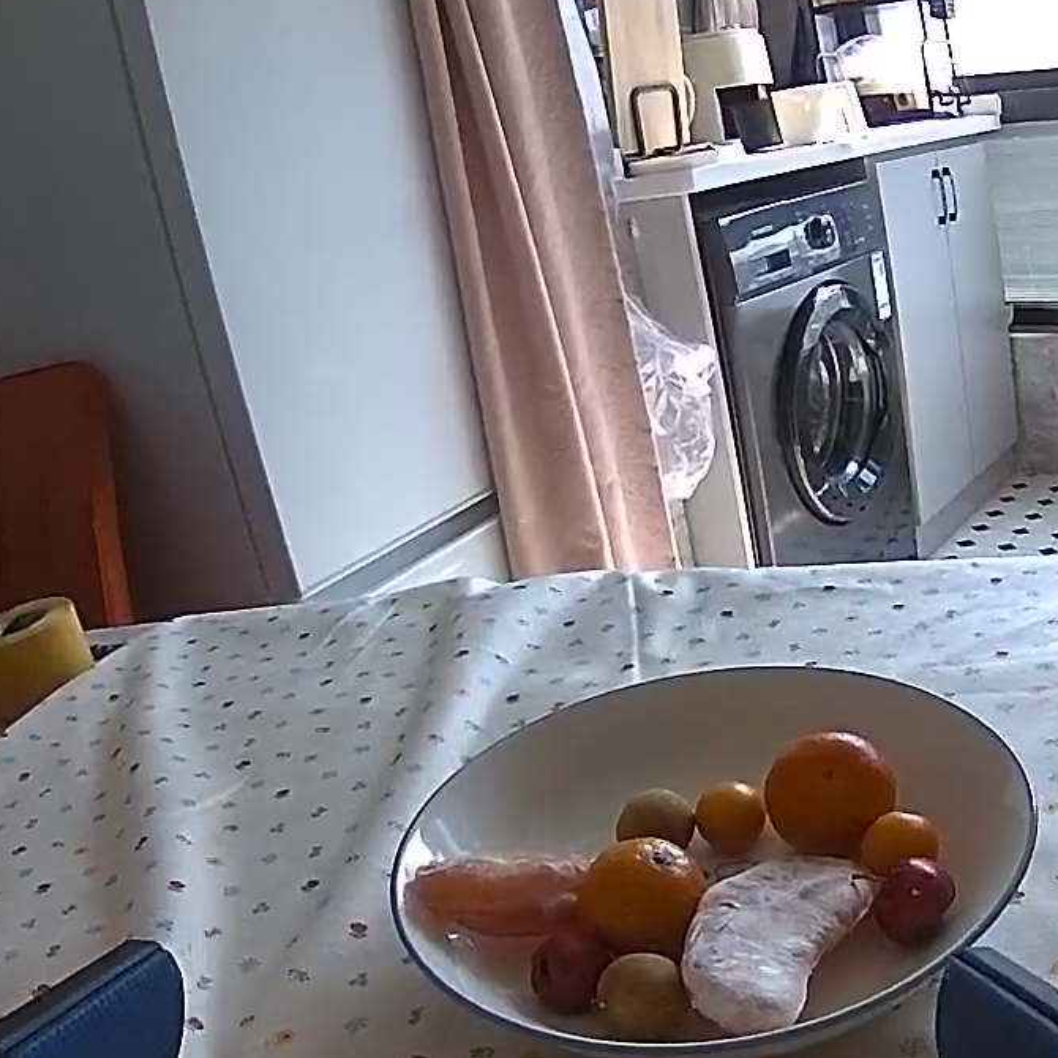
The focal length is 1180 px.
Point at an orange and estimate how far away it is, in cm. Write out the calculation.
Pixel: (831, 785)
Edges: (787, 840), (868, 742)
Apparent size = sqrt((868 - 787)^2 + (840 - 742)^2) = 127 px
Physical size ≈ 4.2 cm
Depth = focal length * physical size / apparent size = 1180 * 4.2 / 127 = 39.0 cm
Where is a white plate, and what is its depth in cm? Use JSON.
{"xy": [550, 785], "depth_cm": 43.2}
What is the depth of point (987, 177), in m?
2.50
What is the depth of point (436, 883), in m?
0.36
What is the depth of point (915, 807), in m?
0.38
